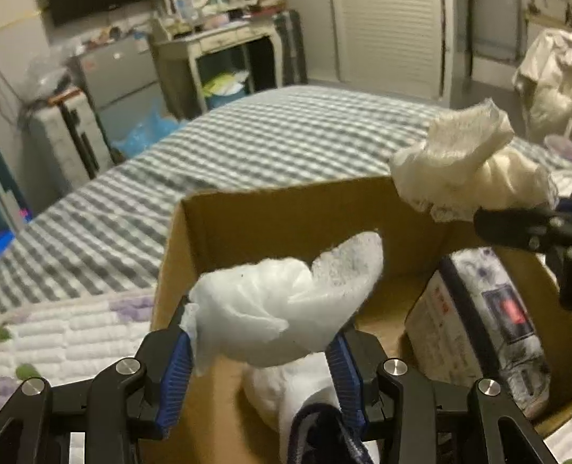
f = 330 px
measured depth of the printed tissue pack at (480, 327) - 6.0in
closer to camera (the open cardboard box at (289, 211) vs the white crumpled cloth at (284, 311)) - The white crumpled cloth
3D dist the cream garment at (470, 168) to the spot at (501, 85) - 129.9in
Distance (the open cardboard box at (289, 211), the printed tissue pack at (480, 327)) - 5.5in
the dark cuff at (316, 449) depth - 4.2in
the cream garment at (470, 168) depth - 4.3in
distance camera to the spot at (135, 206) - 14.0in
